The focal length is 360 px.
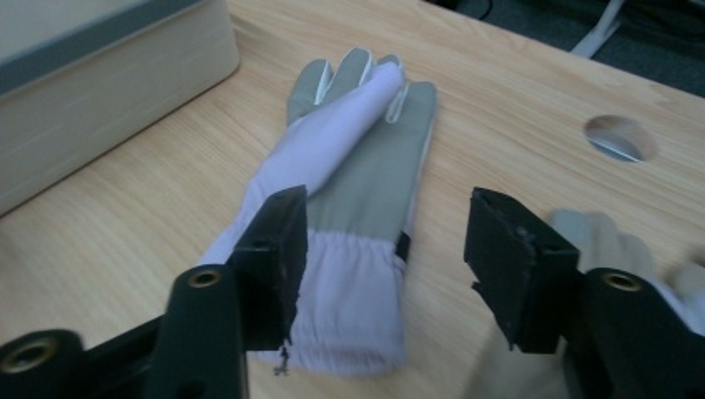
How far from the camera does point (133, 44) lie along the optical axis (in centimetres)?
24.0

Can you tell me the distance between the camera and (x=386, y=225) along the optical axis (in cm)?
20.1

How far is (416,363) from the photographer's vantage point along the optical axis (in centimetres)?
18.3

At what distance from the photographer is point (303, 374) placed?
7.15 inches

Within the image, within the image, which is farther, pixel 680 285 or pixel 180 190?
pixel 180 190

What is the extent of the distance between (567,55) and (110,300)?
406mm

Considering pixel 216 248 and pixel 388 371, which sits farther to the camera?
pixel 216 248

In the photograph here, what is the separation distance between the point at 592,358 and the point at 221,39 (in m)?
0.31

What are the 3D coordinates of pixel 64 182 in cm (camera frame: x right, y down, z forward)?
(-20.7, -1.3, 25.8)

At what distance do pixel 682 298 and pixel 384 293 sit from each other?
16.4 centimetres

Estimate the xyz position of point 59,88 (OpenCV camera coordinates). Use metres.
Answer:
(-0.181, -0.069, 0.222)

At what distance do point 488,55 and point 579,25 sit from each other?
4.842 ft

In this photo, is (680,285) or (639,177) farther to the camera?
(639,177)

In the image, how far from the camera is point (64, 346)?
0.06 m

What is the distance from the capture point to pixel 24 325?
0.20 meters

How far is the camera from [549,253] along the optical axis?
0.07m

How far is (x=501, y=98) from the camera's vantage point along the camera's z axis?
297mm

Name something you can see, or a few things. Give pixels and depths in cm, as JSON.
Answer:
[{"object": "cuff", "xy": [353, 300], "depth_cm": 17.3}]
